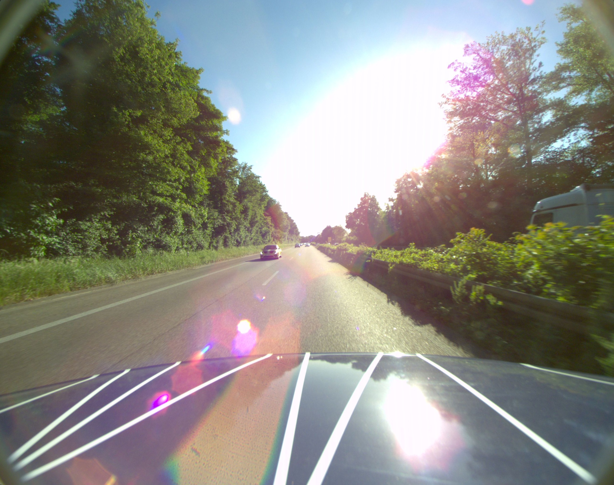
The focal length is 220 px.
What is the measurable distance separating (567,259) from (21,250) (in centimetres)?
1661

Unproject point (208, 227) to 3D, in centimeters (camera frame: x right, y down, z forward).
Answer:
(-1214, -206, 2629)

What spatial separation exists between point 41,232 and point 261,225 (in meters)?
44.8

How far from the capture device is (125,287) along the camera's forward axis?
30.5ft

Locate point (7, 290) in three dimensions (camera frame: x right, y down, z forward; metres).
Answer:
(-8.70, 1.32, 6.25)

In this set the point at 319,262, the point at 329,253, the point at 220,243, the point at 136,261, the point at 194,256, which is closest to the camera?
the point at 136,261

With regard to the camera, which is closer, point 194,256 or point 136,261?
point 136,261

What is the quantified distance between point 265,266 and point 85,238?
10021 millimetres

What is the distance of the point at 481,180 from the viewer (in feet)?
76.9

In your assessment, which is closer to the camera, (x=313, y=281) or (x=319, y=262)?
(x=313, y=281)

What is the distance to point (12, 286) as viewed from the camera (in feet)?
21.4

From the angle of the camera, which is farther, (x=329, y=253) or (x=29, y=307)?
(x=329, y=253)

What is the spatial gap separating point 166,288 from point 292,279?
16.9 ft

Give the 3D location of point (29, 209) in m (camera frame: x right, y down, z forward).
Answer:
(-11.40, -1.44, 8.81)

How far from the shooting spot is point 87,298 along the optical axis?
7.35 m

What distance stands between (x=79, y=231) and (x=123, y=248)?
341cm

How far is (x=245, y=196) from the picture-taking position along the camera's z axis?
4236 centimetres

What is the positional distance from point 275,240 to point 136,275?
66204mm

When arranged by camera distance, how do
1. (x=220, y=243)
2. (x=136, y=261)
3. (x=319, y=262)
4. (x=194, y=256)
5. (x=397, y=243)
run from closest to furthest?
(x=136, y=261)
(x=319, y=262)
(x=194, y=256)
(x=220, y=243)
(x=397, y=243)

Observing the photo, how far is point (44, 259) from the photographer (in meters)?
10.2

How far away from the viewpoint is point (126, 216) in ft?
52.3

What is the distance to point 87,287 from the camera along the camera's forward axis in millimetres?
8272

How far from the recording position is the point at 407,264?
640 cm
